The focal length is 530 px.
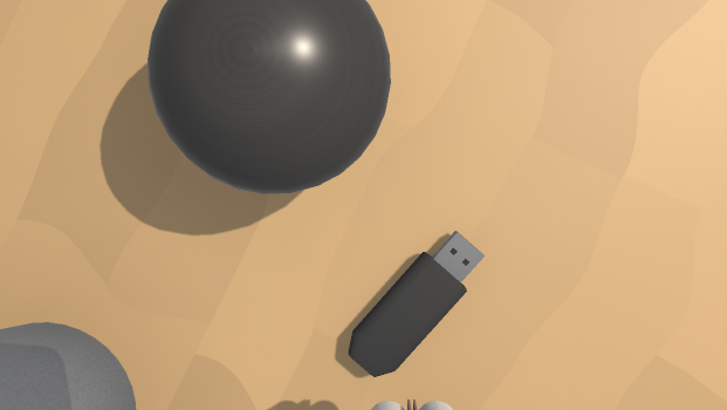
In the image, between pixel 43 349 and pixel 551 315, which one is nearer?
pixel 43 349

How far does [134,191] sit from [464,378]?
12.9 cm

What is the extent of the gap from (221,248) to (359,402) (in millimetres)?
71

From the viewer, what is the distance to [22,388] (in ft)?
0.440

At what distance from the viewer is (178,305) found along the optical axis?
18.3 cm

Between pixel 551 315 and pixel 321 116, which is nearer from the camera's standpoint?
pixel 321 116

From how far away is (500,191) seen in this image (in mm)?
178

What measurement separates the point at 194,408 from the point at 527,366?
0.115 metres

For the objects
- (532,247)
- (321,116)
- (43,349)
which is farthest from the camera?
(532,247)

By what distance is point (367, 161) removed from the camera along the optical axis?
178 millimetres

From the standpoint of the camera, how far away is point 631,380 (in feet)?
0.592

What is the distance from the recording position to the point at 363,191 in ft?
0.587

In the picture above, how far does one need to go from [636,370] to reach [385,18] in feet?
0.478

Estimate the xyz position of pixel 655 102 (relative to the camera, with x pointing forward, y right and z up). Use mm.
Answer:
(175, 96, 34)

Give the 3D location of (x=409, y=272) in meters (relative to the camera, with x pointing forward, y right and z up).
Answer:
(0.172, 0.015, -0.022)

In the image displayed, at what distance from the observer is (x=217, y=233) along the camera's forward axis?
18.1 centimetres

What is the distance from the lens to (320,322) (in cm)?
18.2
